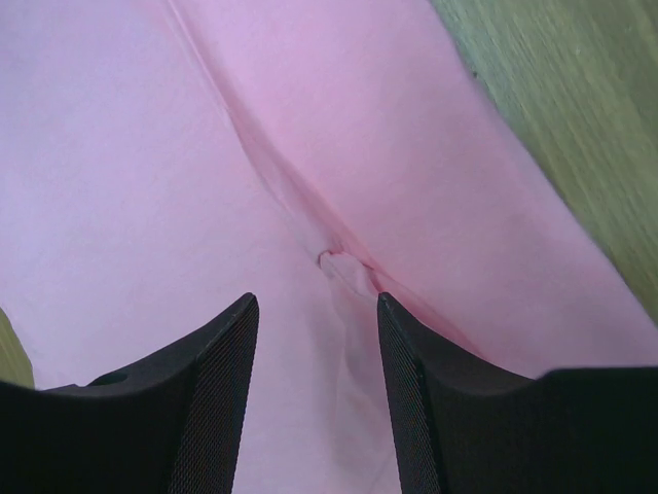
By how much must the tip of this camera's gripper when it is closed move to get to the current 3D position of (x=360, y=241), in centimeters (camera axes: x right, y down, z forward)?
(1.8, -2.3, 2.6)

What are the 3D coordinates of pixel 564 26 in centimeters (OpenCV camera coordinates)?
(8.0, -7.6, 13.7)

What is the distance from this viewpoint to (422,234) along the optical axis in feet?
0.536

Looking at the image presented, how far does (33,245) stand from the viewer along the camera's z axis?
0.275 metres

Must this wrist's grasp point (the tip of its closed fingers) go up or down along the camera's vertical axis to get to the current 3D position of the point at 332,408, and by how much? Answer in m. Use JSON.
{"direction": "down", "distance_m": 0.055}

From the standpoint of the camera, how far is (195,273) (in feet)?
0.708

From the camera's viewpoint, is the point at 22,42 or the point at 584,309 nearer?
the point at 584,309

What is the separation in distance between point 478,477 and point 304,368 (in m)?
0.144

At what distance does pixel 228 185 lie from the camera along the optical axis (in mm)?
200

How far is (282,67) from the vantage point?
18.0cm

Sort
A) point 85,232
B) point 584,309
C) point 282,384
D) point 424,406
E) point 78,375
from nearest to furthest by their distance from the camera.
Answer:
point 424,406, point 584,309, point 282,384, point 85,232, point 78,375

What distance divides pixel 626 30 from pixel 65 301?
0.325 m

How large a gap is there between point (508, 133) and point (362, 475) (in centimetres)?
16.2

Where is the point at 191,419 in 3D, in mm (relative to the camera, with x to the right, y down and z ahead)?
(-28, 34, 81)

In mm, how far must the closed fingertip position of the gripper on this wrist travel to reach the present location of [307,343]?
50

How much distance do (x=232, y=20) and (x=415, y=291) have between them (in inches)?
5.94

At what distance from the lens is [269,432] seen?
0.682 feet

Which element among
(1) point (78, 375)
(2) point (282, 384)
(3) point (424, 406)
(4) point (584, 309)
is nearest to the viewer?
(3) point (424, 406)

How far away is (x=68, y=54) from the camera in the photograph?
0.237 metres

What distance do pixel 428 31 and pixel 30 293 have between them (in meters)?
0.306

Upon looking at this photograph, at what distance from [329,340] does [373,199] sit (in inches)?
2.66

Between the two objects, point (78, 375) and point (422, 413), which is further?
point (78, 375)

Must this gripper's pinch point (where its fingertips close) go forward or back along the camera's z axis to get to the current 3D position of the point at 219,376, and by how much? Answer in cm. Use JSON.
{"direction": "back", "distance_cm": 5.0}

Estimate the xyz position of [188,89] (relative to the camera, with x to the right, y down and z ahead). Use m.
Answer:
(-0.073, -0.081, 0.204)

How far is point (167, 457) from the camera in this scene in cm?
7.0

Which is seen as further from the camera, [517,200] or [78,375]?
[78,375]

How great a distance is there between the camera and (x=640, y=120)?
132 millimetres
